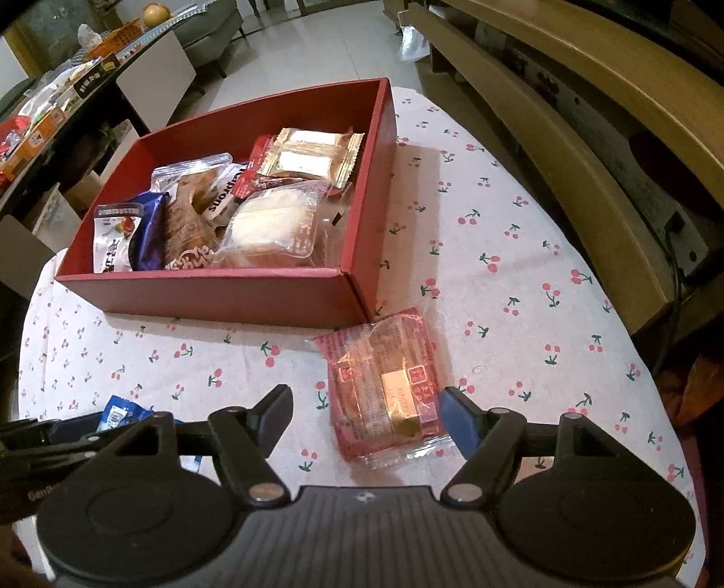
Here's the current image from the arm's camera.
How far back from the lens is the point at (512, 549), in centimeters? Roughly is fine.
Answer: About 4 centimeters.
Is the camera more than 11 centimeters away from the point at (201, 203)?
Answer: yes
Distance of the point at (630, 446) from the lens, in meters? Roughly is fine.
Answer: Close to 0.15 meters.
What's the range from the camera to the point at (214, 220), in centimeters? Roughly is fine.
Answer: Depth: 26 centimeters.
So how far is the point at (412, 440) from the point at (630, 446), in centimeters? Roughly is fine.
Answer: About 14 centimeters.
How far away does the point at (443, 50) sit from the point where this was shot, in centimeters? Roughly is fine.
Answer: That's 40 centimeters.
